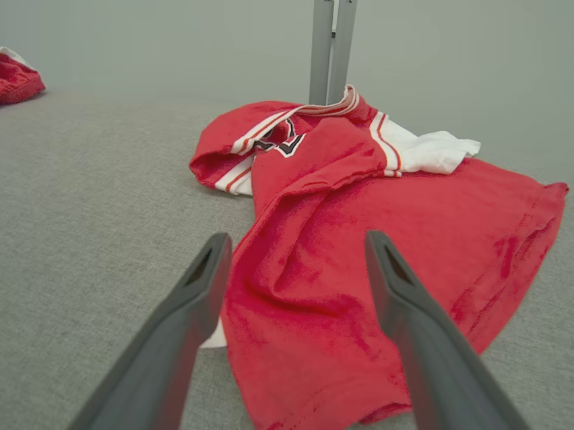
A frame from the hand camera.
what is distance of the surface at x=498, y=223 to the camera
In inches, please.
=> About 10.0 inches.
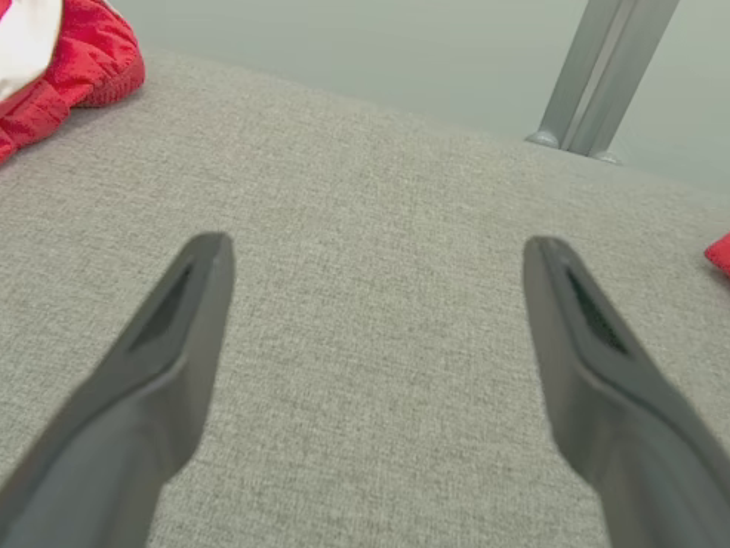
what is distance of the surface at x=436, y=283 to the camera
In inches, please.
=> About 12.0 inches.
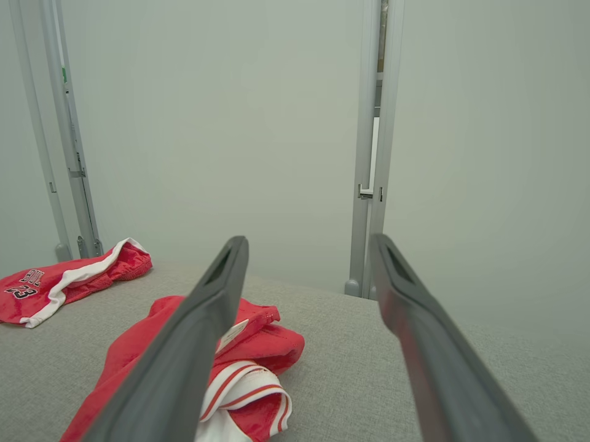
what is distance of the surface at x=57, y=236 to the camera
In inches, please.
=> About 41.9 inches.
